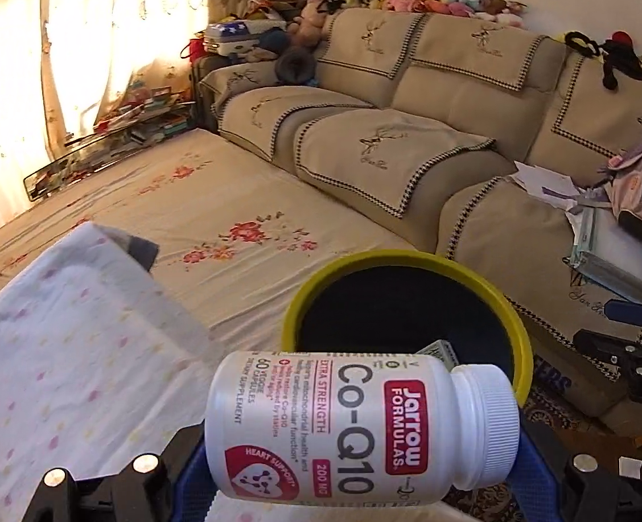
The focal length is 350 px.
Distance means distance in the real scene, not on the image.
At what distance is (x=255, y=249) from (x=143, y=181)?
0.94m

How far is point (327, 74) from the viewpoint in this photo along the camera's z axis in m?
1.86

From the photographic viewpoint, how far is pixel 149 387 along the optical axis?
20.8cm

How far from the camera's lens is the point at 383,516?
14.8cm

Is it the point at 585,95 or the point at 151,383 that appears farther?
the point at 585,95

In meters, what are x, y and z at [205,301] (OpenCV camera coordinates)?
(-0.337, 0.112, 0.973)

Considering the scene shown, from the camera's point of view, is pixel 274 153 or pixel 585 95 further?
pixel 274 153

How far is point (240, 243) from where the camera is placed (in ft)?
3.87

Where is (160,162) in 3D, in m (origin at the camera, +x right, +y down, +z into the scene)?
(-0.915, -0.574, 1.795)

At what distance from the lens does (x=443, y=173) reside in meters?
0.99

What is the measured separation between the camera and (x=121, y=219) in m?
1.36

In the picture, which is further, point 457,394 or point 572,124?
point 572,124

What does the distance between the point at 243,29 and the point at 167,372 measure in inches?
87.13

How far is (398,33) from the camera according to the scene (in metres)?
1.48

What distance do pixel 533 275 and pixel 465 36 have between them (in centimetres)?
115.7

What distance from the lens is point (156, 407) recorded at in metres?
0.20

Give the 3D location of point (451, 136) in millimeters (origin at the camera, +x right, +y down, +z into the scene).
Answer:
(453, -459, 1141)

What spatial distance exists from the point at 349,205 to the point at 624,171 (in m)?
0.97

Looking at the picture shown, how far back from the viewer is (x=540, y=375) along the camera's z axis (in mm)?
862

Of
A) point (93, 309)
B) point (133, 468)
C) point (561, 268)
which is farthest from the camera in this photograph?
point (561, 268)

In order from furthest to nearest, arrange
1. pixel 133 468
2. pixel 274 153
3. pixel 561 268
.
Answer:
1. pixel 274 153
2. pixel 561 268
3. pixel 133 468

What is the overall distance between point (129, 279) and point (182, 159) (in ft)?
5.56

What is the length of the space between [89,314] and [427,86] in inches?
62.71
